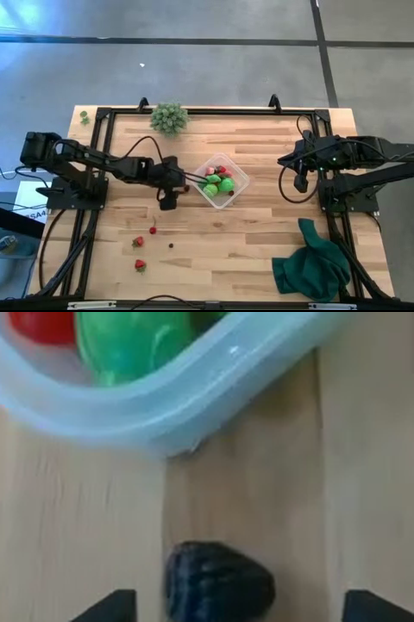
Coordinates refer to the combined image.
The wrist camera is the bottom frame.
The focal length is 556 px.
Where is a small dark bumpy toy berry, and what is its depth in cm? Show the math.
Pixel: (216, 587)
Edge pixels: (164, 587), (274, 587)
Size in the image = 274 - 164 = 110 px
Physical size ≈ 2.7 cm
Distance = focal length · physical size / size in the image = 556 · 2.7 / 110 = 13.6 cm
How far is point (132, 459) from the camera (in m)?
0.157
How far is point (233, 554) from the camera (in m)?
0.134
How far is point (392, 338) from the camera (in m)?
0.161
